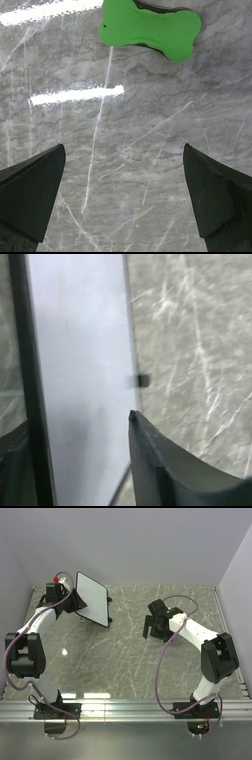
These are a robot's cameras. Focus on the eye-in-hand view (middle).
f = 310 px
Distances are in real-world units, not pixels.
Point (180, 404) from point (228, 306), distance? around 15.3 centimeters
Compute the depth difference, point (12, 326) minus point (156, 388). around -9.5 centimeters
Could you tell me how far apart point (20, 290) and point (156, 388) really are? around 26.7 centimeters
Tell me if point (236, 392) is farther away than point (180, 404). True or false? true
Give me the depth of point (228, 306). around 42.1 centimeters
